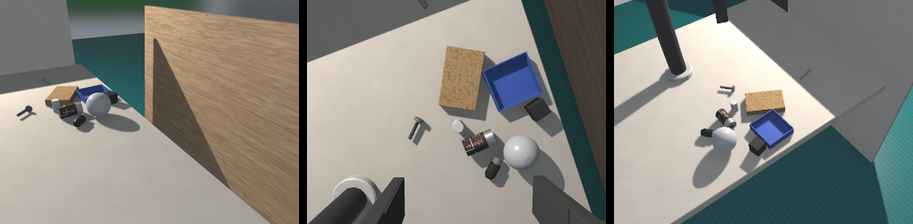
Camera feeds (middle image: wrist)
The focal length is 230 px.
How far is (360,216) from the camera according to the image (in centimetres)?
46.5

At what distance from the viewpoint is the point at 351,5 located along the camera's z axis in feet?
1.468

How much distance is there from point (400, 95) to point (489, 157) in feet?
0.718

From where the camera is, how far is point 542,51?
3.617 feet

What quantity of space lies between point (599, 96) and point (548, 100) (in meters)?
0.601

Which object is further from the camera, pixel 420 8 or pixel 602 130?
pixel 602 130

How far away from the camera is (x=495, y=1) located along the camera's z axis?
0.447 metres

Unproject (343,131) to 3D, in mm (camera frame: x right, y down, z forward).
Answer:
(-229, 41, 470)

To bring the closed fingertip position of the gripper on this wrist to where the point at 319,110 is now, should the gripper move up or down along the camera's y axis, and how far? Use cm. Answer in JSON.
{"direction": "up", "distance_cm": 5.4}

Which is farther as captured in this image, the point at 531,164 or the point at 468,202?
the point at 468,202

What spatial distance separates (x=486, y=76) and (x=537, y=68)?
0.334 feet

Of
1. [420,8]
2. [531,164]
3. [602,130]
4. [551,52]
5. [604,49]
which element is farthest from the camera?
[551,52]

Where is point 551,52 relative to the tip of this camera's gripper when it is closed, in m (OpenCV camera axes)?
(0.440, -0.334, 0.965)

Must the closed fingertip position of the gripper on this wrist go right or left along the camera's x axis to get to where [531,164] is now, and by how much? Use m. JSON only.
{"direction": "right", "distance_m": 0.127}

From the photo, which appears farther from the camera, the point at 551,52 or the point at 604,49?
the point at 551,52

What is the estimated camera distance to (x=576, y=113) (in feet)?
3.705

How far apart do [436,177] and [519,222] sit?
0.199 meters

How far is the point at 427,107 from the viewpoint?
0.465 m

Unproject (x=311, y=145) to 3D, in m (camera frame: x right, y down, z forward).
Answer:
(-0.295, 0.068, 0.472)

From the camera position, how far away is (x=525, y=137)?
1.399 ft

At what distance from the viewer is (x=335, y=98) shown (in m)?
0.463

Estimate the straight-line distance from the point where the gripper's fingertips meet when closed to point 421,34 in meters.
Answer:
0.381

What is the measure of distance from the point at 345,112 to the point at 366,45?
5.50 inches

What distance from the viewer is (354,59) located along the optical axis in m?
0.457

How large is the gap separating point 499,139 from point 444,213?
0.193 m

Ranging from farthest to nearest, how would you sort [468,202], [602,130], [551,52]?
1. [551,52]
2. [602,130]
3. [468,202]

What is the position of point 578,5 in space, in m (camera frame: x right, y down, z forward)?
(0.447, -0.387, 0.848)
